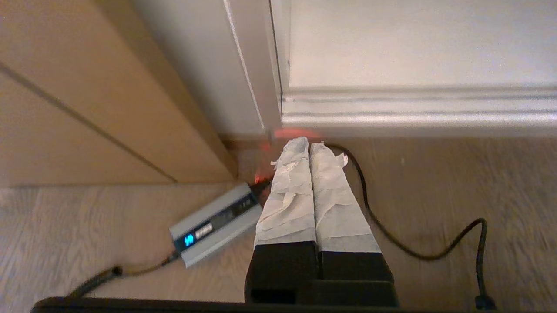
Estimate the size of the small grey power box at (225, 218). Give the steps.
True size ~ 22.0 cm
Opposite edges: (176, 249), (257, 199)
Size in pixels = sqrt((257 - 176)**2 + (249 - 199)**2) = 95 px
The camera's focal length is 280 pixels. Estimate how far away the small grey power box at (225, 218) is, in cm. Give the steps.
Distance from the camera = focal length * true size / size in pixels = 280 * 22.0 / 95 = 64.8 cm
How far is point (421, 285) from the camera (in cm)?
63.8
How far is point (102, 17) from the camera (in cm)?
25.8
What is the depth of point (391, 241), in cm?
67.6
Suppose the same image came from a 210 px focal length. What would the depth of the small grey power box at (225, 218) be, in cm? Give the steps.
Distance from the camera = focal length * true size / size in pixels = 210 * 22.0 / 95 = 48.6 cm
